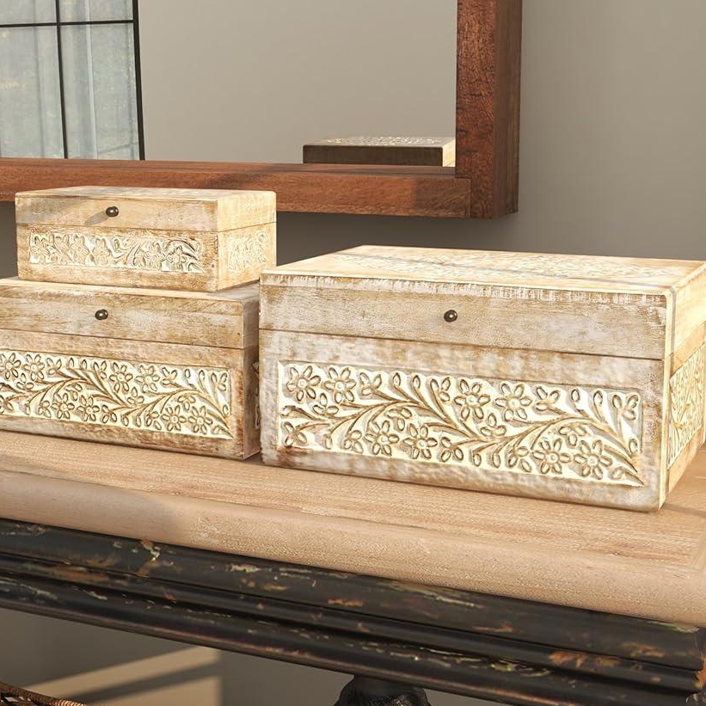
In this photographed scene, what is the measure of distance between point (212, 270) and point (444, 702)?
54cm

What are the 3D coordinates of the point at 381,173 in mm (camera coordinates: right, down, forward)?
(25, -158, 1049)

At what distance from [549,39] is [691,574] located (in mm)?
540

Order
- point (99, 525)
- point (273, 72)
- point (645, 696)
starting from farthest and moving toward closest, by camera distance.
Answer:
point (273, 72), point (99, 525), point (645, 696)

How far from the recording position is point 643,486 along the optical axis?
717 millimetres

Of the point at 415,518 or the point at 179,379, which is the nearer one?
the point at 415,518

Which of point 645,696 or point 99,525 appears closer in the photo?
point 645,696

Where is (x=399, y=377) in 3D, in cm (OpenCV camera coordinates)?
(3, 1, 76)

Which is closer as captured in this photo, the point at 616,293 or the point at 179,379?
the point at 616,293

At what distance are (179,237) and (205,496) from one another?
208 mm

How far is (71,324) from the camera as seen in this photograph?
0.87 metres

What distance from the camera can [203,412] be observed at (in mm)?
836

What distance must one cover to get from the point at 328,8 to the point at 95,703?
813 mm

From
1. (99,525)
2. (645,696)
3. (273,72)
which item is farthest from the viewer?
(273,72)

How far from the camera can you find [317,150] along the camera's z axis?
3.53 ft

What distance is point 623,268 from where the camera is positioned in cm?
79

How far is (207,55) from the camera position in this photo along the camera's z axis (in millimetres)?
1082

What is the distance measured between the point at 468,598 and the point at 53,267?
16.5 inches

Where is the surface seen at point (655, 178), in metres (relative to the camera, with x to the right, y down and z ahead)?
(0.25, -0.15, 1.00)

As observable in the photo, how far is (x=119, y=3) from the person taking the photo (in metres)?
1.10

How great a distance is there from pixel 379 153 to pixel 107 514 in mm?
443

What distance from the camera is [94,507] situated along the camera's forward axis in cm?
77

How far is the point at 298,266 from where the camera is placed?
2.64 ft
